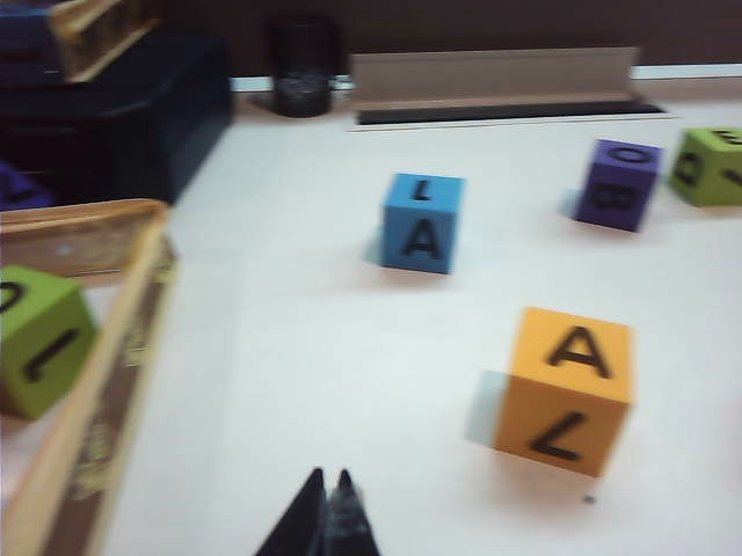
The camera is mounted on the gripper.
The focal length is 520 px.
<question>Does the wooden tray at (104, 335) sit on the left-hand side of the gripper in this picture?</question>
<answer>yes</answer>
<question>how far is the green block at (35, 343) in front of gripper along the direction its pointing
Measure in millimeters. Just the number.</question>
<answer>138</answer>
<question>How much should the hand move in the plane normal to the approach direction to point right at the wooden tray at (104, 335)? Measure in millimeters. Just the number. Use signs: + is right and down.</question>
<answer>(-119, 62)</answer>
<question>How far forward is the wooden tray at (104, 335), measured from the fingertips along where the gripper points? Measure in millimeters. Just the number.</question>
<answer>135</answer>
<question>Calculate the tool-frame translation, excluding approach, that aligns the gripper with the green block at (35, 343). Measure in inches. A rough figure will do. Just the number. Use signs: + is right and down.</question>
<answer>(-6, 3)</answer>
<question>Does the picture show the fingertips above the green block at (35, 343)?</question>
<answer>no</answer>
